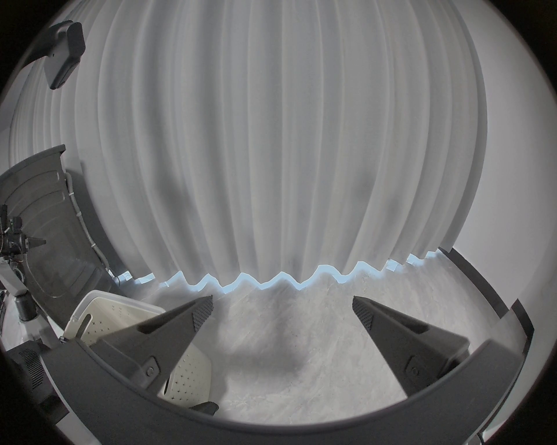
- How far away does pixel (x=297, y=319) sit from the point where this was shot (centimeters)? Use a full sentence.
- Pixel (x=297, y=319) has a depth from the camera of 58.3 cm.
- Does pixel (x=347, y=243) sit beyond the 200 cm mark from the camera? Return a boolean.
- False
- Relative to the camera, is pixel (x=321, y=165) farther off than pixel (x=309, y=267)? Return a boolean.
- False
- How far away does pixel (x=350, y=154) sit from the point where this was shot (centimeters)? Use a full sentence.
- The scene depth at pixel (x=350, y=154) is 47.4 cm.
